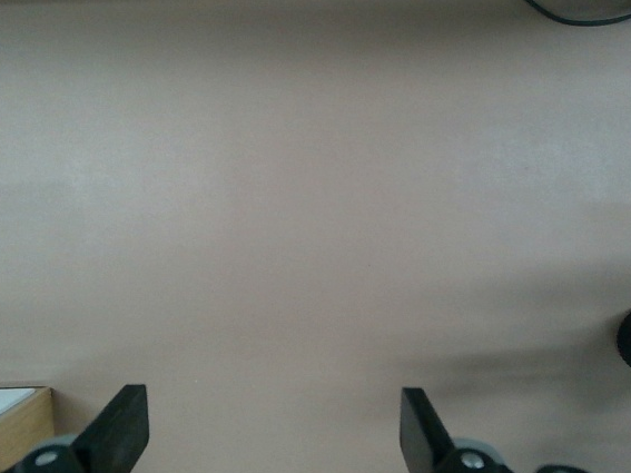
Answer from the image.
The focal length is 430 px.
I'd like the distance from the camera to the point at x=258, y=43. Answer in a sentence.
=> From the viewpoint of this photo, the point at x=258, y=43 is 54.6 cm away.
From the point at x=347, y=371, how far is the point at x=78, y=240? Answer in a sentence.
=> The estimated distance from the point at x=78, y=240 to the point at x=347, y=371 is 39.0 cm.
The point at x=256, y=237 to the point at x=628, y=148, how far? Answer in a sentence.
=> In the real scene, the point at x=256, y=237 and the point at x=628, y=148 are separated by 49.6 cm, point to point.
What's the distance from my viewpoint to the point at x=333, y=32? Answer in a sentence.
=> Looking through the camera, the point at x=333, y=32 is about 54.8 cm away.
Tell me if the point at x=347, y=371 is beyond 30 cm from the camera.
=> Yes
